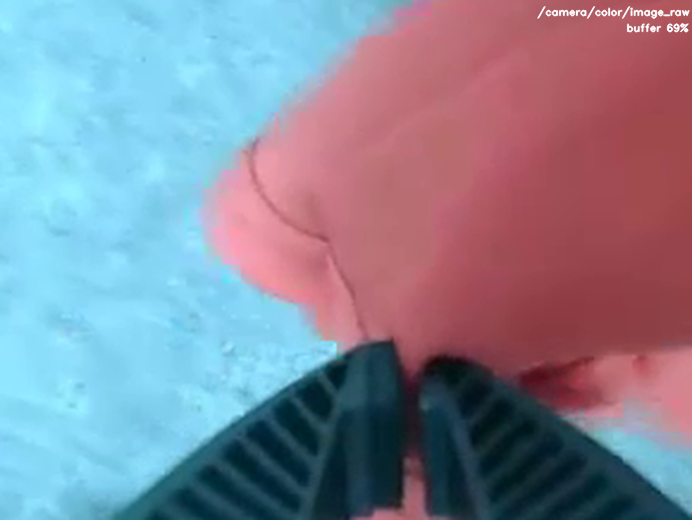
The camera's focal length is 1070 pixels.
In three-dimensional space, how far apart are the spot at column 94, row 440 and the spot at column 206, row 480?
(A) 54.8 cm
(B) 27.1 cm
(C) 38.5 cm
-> (B) 27.1 cm
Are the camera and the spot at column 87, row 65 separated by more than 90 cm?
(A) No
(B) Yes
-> (A) No
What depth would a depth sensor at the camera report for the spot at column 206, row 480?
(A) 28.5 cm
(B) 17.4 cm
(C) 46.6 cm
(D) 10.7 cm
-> (D) 10.7 cm
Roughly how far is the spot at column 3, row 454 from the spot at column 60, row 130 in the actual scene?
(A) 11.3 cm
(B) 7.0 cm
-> (A) 11.3 cm
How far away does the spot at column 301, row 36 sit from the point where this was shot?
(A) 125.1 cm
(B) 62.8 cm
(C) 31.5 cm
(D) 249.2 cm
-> (C) 31.5 cm
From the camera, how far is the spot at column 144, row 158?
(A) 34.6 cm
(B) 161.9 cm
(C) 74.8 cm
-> (A) 34.6 cm
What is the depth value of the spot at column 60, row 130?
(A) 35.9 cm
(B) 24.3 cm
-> (A) 35.9 cm
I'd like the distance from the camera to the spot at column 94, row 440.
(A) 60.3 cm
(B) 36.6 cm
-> (B) 36.6 cm
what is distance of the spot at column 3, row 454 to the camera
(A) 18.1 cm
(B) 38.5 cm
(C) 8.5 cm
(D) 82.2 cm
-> (B) 38.5 cm
